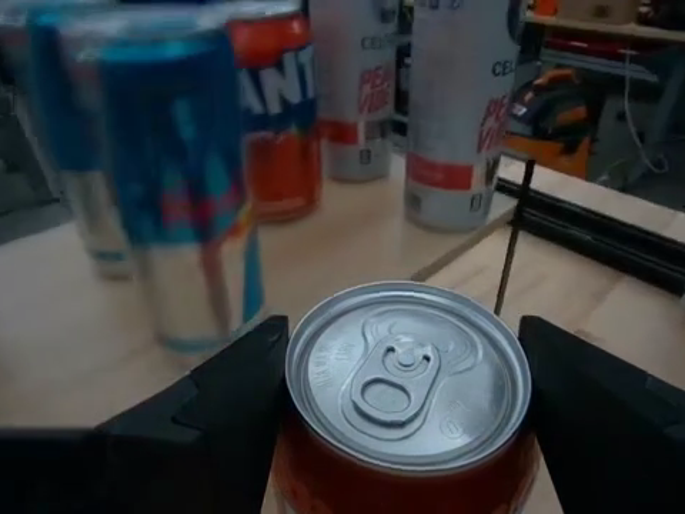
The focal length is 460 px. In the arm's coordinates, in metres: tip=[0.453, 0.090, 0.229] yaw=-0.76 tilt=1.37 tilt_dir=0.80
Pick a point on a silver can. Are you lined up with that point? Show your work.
Silver can: pixel (465, 30)
Where the gripper would land if it went straight down: (402, 341)
Offset right in the image ≈ 0.039 m
Offset up in the image ≈ 0.158 m
Image right, in the arm's axes = (cos(yaw), sin(yaw)) = (cos(-0.76), sin(-0.76)) = (0.725, -0.689)
Image up, in the arm's axes = (-sin(yaw), cos(yaw)) = (0.689, 0.725)
Move = offset right * image right + offset up * image up = 0.039 * (0.725, -0.689) + 0.158 * (0.689, 0.725) = (0.137, 0.088) m
Target = tip + move = (0.453, 0.090) + (0.137, 0.088) = (0.590, 0.178) m
Length of the move = sqrt(0.137^2 + 0.088^2) = 0.163 m
Lined up (within 0.02 m)? 0.163 >= 0.02, so no
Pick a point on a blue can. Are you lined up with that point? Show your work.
Blue can: pixel (171, 114)
Where the gripper would land if it went straight down: (402, 341)
Offset right in the image ≈ -0.068 m
Offset up in the image ≈ 0.060 m
Image right, in the arm's axes = (cos(yaw), sin(yaw)) = (cos(-0.76), sin(-0.76)) = (0.725, -0.689)
Image up, in the arm's axes = (-sin(yaw), cos(yaw)) = (0.689, 0.725)
Move = offset right * image right + offset up * image up = -0.068 * (0.725, -0.689) + 0.060 * (0.689, 0.725) = (-0.008, 0.090) m
Target = tip + move = (0.453, 0.090) + (-0.008, 0.090) = (0.445, 0.180) m
Length of the move = sqrt((-0.008)^2 + 0.090^2) = 0.090 m
Lined up (within 0.02 m)? 0.090 >= 0.02, so no
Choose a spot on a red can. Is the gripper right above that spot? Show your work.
Red can: pixel (269, 27)
Where the gripper would land if it went straight down: (402, 341)
Offset right in the image ≈ -0.058 m
Offset up in the image ≈ 0.177 m
Image right, in the arm's axes = (cos(yaw), sin(yaw)) = (cos(-0.76), sin(-0.76)) = (0.725, -0.689)
Image up, in the arm's axes = (-sin(yaw), cos(yaw)) = (0.689, 0.725)
Move = offset right * image right + offset up * image up = -0.058 * (0.725, -0.689) + 0.177 * (0.689, 0.725) = (0.080, 0.168) m
Target = tip + move = (0.453, 0.090) + (0.080, 0.168) = (0.533, 0.258) m
Length of the move = sqrt(0.080^2 + 0.168^2) = 0.186 m
Lined up (within 0.02 m)? 0.186 >= 0.02, so no
